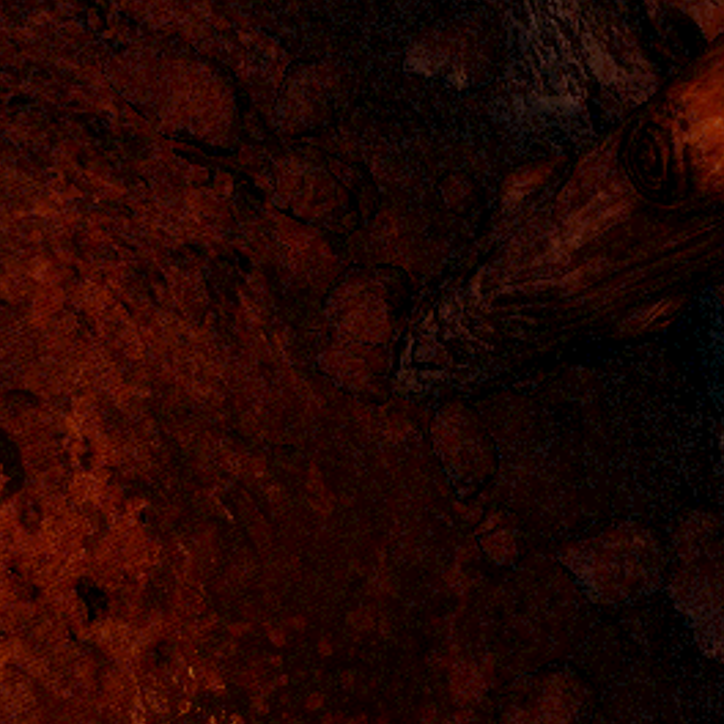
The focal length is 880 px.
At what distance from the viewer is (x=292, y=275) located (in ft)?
7.68

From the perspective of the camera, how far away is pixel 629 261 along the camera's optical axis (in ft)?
5.01

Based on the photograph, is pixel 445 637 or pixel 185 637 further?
pixel 445 637

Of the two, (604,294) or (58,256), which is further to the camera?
(58,256)

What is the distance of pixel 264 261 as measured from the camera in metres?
2.30

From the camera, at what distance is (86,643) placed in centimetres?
179

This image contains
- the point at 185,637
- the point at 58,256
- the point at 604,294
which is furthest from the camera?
the point at 58,256

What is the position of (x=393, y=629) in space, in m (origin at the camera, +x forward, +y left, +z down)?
(2.11, -0.08, 0.63)

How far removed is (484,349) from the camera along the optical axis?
6.62ft

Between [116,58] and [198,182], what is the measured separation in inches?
14.7

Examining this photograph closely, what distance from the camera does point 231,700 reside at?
6.12ft

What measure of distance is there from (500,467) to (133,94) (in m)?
1.38

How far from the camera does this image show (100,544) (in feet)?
6.18

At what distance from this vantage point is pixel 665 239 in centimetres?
143

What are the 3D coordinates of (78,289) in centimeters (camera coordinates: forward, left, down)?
(204, 63, -17)

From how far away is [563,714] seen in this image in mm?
2131

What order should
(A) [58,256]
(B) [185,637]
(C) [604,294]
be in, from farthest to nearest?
(A) [58,256], (B) [185,637], (C) [604,294]

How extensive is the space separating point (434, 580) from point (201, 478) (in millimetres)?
636

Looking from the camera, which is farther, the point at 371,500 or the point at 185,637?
the point at 371,500

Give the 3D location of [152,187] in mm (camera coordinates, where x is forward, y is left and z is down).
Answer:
(2239, 513, -439)

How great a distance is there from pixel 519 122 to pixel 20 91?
4.57 feet

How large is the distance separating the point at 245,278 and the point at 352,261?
29 cm

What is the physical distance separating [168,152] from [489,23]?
105cm
